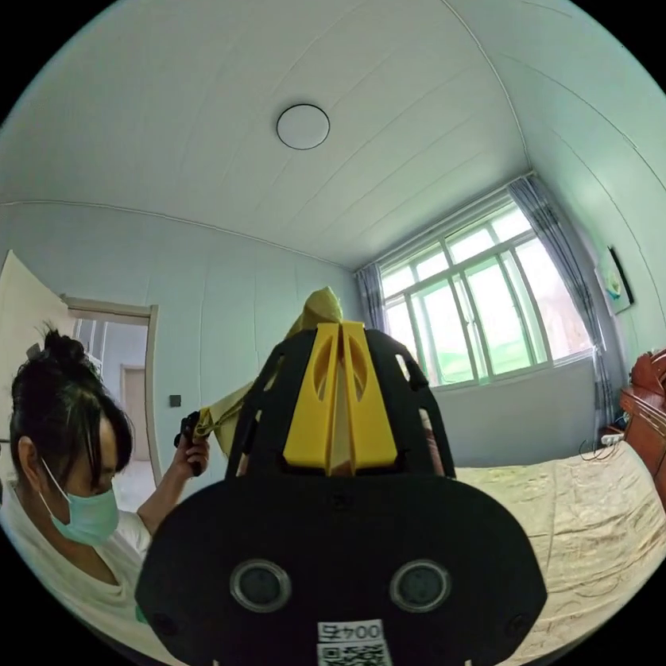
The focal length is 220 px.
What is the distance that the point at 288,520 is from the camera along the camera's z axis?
0.041 meters

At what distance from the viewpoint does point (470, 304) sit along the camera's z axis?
2252 millimetres

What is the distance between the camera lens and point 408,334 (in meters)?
3.046

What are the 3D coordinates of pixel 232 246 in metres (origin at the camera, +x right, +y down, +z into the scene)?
(-1.320, -1.113, 2.615)

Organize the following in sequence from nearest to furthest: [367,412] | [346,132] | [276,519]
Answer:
[276,519]
[367,412]
[346,132]

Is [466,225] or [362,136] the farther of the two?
[466,225]

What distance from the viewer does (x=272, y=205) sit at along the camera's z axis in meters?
2.289

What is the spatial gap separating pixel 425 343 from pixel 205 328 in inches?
105.87

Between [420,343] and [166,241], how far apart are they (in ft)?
11.549

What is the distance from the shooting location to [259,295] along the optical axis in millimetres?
2651

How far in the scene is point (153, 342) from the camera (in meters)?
1.865

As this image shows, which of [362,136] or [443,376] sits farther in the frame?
[443,376]

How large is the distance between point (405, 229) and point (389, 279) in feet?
2.776

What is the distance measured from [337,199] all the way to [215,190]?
1.372 metres

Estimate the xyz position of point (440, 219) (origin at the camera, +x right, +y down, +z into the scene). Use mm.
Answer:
(1376, -1470, 2442)

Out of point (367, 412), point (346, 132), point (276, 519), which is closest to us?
point (276, 519)

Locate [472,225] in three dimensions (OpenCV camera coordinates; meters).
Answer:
(1.718, -1.346, 2.230)

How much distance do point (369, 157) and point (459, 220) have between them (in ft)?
4.524

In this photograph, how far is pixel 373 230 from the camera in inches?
108.02

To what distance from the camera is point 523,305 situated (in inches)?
68.65

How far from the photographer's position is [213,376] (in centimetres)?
212.1

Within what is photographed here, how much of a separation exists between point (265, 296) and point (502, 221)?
3042 mm

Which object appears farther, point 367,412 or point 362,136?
point 362,136
